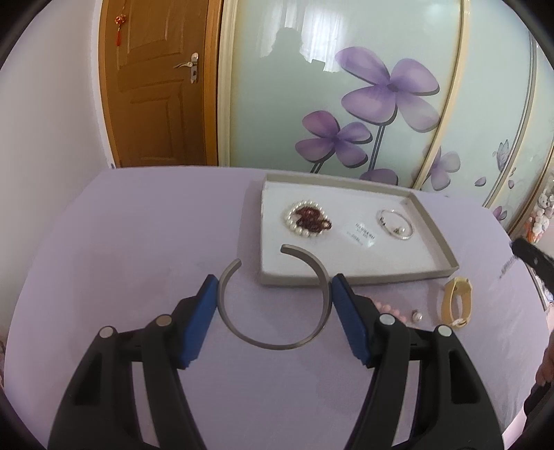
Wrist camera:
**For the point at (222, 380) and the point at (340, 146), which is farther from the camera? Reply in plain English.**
Comparing the point at (222, 380) with the point at (340, 146), the object at greater depth is the point at (340, 146).

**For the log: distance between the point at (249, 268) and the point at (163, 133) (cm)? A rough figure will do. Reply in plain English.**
The distance separating the point at (249, 268) and the point at (163, 133) is roughly 129 centimetres.

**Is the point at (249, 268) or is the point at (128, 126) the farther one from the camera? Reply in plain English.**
Comparing the point at (128, 126) and the point at (249, 268), the more distant object is the point at (128, 126).

